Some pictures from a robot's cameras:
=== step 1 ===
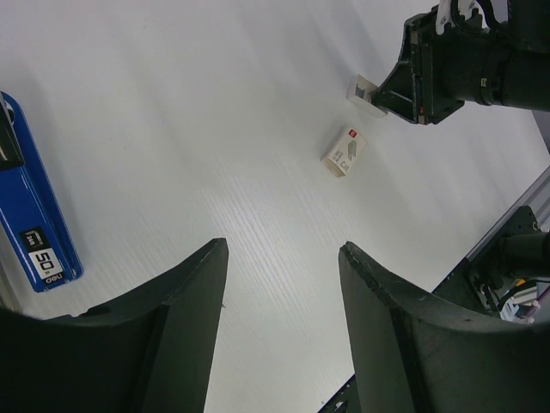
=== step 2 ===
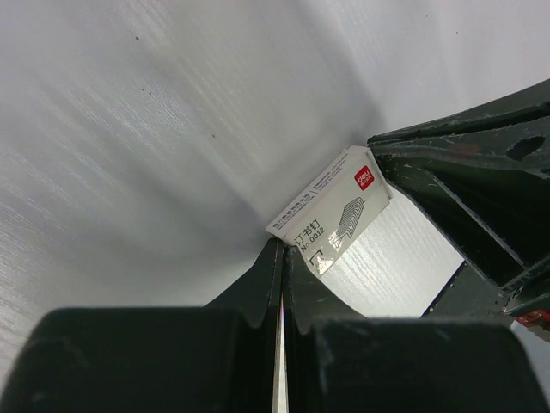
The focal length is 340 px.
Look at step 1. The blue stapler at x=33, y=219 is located 17.4 cm from the end effector's fingertips.
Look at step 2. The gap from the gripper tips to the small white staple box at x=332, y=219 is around 2.6 cm.
